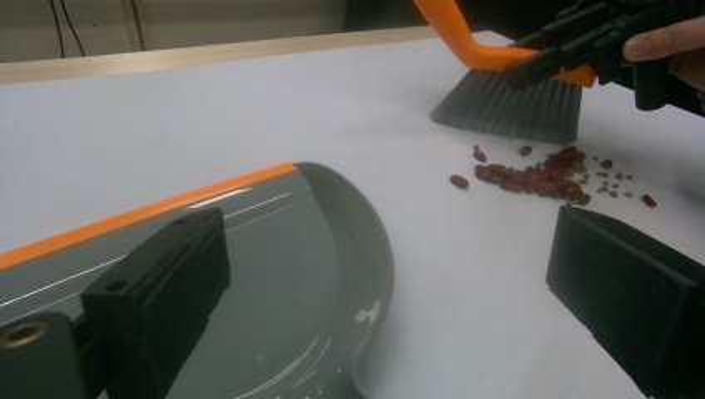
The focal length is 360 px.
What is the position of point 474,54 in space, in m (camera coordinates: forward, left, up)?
(0.305, -0.104, 0.124)

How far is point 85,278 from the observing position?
0.550ft

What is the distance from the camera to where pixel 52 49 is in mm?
1086

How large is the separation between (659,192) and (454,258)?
0.776 ft

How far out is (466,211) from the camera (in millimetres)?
256

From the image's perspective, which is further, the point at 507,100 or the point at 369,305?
the point at 507,100

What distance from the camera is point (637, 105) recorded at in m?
0.33

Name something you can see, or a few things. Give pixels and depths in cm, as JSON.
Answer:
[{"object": "dustpan", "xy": [275, 275], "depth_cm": 19.1}, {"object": "beans", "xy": [539, 177], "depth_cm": 30.1}]

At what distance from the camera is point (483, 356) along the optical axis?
0.576 ft

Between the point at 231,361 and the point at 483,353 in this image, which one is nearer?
the point at 231,361

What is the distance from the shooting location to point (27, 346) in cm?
5.0

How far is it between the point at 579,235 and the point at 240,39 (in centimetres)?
164.2

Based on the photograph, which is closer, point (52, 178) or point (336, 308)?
point (336, 308)

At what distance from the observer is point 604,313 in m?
0.07

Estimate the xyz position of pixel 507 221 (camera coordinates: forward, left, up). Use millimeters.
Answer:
(255, -110, -16)

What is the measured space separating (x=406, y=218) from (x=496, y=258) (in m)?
0.06

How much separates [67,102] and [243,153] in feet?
0.48

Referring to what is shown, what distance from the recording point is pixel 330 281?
19.4 centimetres
